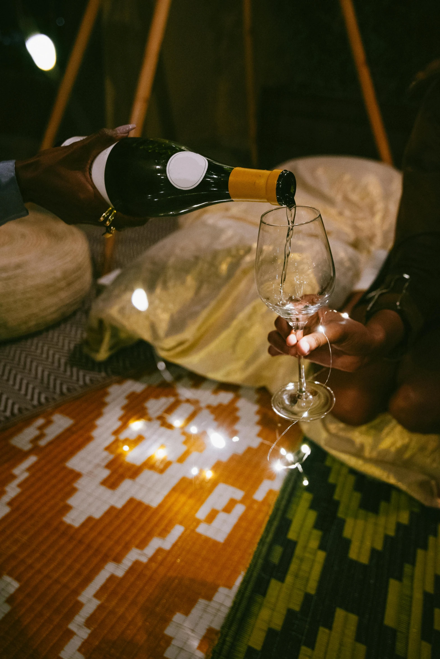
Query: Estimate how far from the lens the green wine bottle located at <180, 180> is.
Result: Depth: 56.4 cm.
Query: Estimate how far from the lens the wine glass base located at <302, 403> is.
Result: Depth: 75.6 cm.
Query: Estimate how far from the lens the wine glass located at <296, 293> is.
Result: Depth: 62.7 cm.
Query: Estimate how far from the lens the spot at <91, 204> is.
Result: Depth: 56.8 cm.
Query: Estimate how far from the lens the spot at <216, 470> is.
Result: Depth: 84.2 cm.
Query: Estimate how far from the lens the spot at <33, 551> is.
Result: Depth: 73.8 cm.
